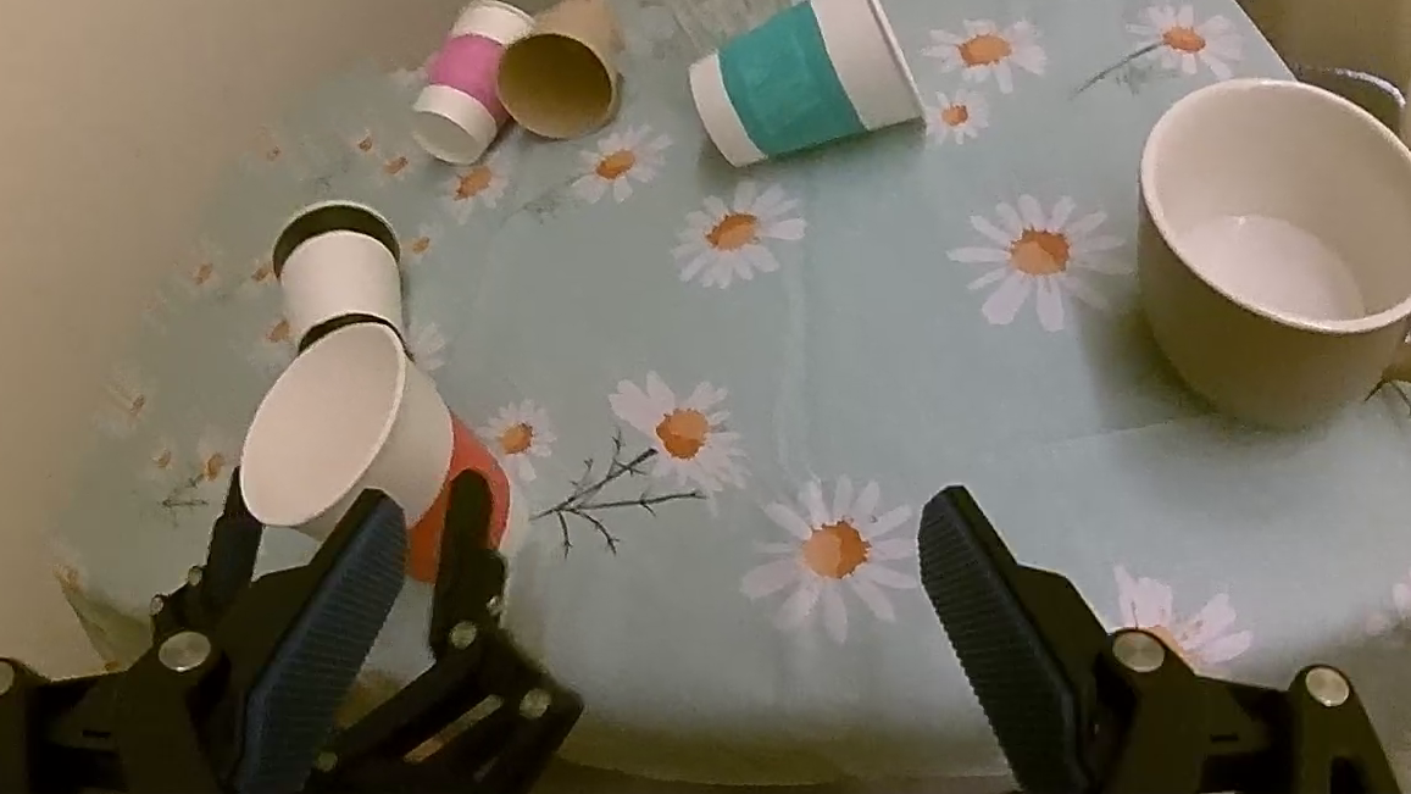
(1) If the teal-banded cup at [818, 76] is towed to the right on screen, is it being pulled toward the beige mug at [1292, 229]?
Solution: Yes
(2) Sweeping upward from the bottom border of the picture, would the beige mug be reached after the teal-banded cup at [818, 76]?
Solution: No
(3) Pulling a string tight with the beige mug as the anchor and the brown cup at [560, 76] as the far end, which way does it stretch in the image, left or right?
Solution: Left
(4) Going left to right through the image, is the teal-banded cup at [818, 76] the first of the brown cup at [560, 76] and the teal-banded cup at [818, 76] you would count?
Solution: No
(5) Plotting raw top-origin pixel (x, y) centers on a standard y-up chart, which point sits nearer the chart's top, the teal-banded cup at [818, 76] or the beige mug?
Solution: The beige mug
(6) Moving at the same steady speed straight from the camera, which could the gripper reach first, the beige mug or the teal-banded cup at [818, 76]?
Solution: The beige mug
